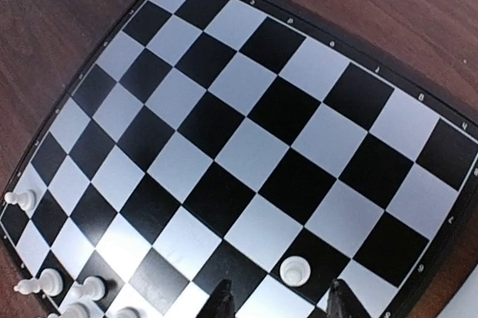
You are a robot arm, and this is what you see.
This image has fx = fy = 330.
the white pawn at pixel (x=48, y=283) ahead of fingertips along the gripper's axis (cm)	4.4
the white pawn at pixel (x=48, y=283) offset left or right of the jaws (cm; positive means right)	-15.7
